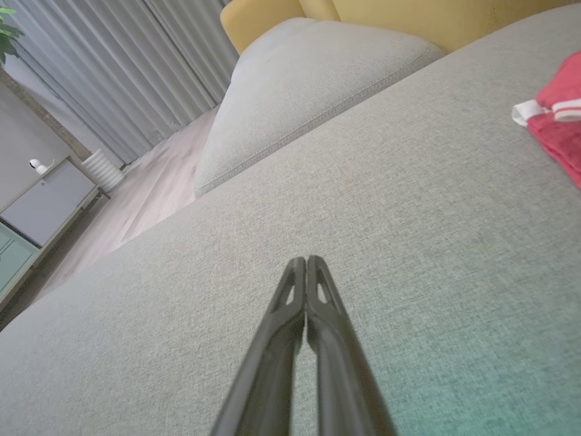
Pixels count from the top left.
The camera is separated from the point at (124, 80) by 3335 mm.
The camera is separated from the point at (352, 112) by 378 mm.
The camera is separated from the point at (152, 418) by 173 mm.
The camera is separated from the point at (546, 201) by 146 mm.
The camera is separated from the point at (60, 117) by 3150 mm.
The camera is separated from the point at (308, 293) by 82 mm.
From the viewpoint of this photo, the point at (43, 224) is 2172 mm away.
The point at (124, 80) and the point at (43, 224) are 1900 mm apart.
